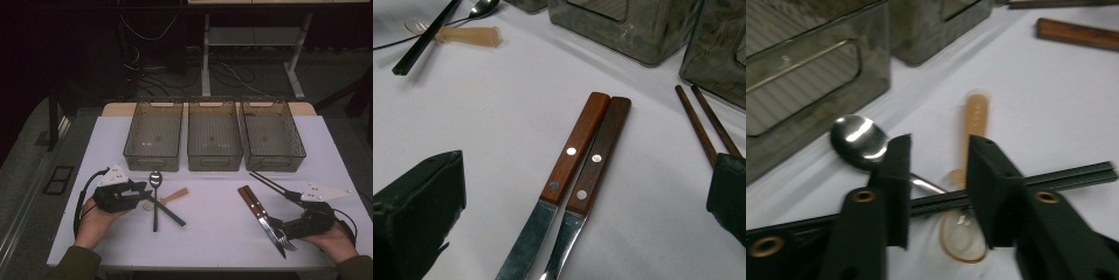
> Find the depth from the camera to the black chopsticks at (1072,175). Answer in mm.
164
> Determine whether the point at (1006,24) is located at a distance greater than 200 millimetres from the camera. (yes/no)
yes
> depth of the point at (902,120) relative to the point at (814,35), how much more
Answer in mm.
68
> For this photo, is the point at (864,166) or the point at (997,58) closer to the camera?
point at (864,166)
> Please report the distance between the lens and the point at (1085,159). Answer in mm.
194
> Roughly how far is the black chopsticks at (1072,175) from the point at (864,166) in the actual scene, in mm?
133
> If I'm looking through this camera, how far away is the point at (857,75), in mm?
175
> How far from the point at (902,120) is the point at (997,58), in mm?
127
